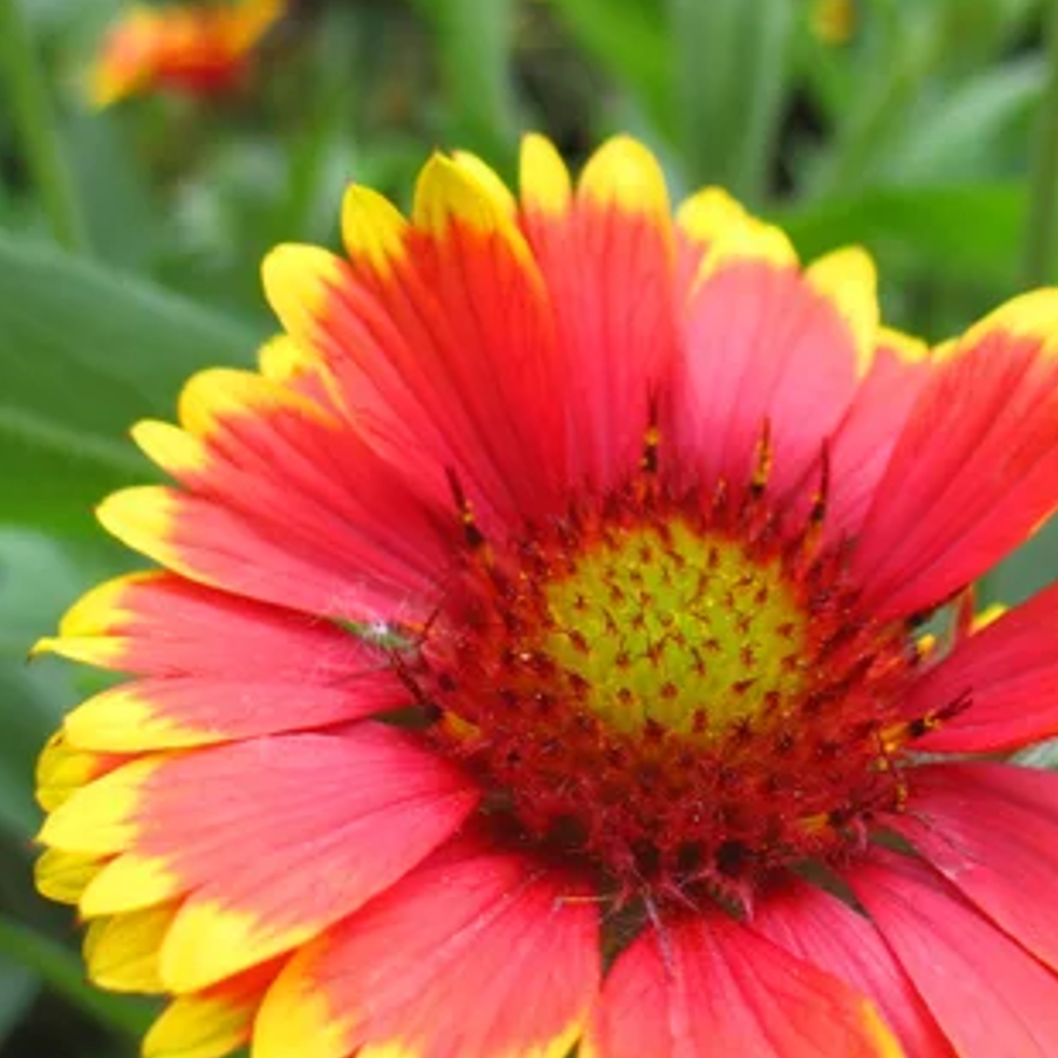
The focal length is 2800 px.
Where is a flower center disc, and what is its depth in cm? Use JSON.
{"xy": [665, 693], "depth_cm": 17.1}
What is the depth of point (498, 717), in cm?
17.0
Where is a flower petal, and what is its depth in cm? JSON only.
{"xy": [261, 840], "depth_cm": 15.3}
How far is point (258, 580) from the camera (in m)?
0.166
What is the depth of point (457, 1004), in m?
0.149
